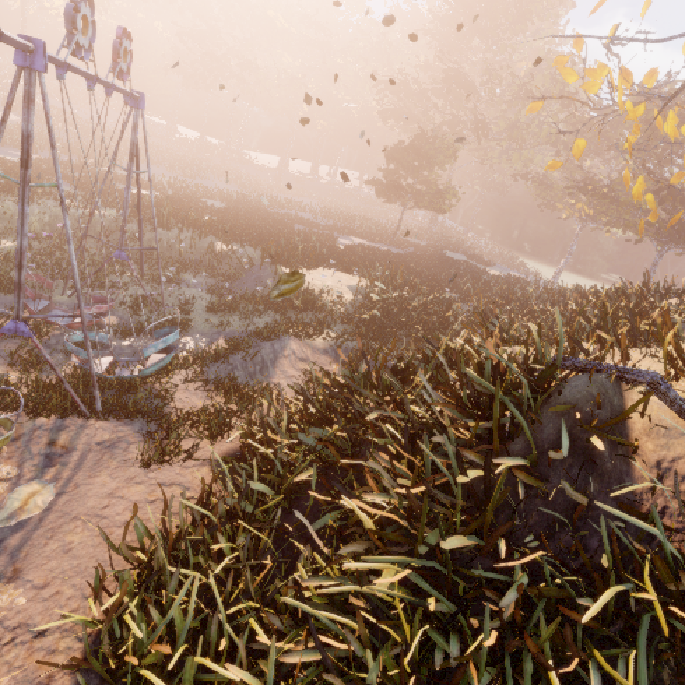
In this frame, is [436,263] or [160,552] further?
[436,263]

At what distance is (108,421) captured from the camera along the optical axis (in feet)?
28.1

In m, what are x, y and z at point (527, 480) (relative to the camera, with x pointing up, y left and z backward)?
(-1.21, -1.65, -4.19)

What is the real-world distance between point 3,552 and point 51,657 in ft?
5.76

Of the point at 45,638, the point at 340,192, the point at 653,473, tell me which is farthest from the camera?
the point at 340,192

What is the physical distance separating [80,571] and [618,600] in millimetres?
5992

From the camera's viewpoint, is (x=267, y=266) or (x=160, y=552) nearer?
(x=160, y=552)

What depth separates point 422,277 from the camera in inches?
940

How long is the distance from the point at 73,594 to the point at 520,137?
44.5 metres

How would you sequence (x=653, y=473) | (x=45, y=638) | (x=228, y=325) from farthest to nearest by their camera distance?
(x=228, y=325) → (x=45, y=638) → (x=653, y=473)

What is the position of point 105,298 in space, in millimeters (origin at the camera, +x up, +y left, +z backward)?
(1271, 6628, -12163)

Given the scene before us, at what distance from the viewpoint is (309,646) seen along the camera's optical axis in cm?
478

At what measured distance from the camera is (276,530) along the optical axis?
6.96 meters

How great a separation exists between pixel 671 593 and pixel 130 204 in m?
25.7

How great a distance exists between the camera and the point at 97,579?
5.37m

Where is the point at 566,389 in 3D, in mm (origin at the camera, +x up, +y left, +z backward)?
(-462, -2323, -4801)

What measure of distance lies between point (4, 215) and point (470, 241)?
59.2m

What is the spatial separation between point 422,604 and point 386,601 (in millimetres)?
802

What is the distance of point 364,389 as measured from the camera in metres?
7.25

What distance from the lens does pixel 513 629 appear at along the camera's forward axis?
13.0 feet

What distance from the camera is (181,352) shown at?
1239 cm

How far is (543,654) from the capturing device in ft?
11.7

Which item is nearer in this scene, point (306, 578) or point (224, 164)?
point (306, 578)
